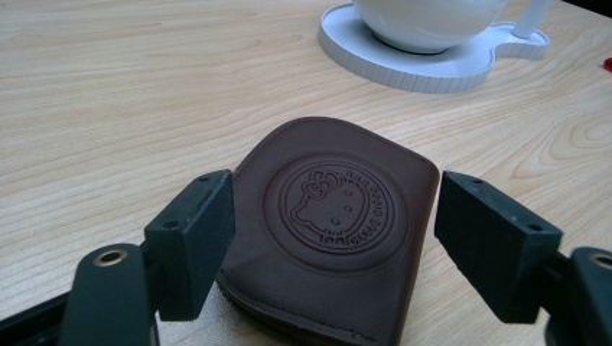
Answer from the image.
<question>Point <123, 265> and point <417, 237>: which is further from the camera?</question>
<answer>Point <417, 237>.</answer>
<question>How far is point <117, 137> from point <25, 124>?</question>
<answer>54 mm.</answer>
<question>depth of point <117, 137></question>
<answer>184 mm.</answer>
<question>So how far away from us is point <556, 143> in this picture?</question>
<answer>231 mm.</answer>
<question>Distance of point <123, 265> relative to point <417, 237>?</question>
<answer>106 mm.</answer>
